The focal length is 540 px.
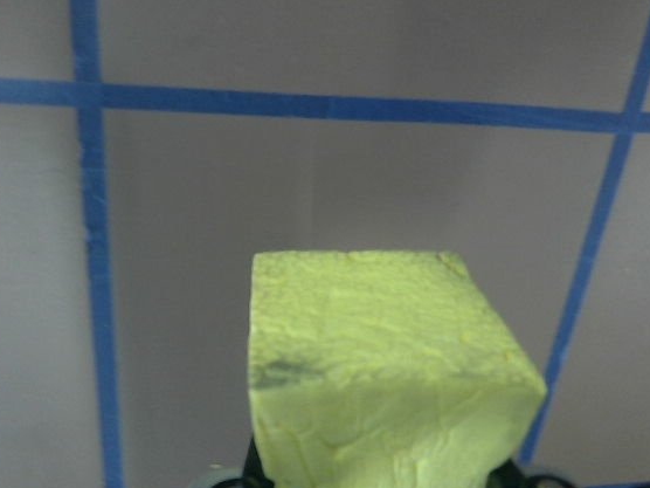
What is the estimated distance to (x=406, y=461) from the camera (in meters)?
0.12

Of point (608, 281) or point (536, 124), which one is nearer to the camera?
point (536, 124)

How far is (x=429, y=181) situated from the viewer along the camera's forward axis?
25.1 centimetres

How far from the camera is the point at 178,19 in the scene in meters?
0.21

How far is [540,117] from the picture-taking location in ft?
0.81

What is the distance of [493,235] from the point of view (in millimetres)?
268

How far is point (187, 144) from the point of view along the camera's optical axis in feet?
0.75

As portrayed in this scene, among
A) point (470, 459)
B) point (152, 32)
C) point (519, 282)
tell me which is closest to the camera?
point (470, 459)

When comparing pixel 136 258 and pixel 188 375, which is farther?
pixel 188 375

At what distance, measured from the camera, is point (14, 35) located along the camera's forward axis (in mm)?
203

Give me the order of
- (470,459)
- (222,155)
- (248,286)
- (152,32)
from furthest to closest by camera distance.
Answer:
(248,286) → (222,155) → (152,32) → (470,459)

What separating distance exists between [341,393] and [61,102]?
0.18 metres

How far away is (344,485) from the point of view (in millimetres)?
116

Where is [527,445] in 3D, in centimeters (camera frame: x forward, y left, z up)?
(32.8, -12.3, -12.2)

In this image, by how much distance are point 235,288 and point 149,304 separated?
4.1cm

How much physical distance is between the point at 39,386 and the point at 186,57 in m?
0.17

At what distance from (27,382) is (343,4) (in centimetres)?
22.7

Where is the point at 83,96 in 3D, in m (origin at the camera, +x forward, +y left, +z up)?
(0.215, 0.096, 0.059)

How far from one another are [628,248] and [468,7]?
0.15m

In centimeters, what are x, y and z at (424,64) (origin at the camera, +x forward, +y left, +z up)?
(23.0, -4.3, 7.6)

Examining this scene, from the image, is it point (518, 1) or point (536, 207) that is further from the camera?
point (536, 207)

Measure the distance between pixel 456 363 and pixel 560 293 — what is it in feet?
0.66

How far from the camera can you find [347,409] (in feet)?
0.35
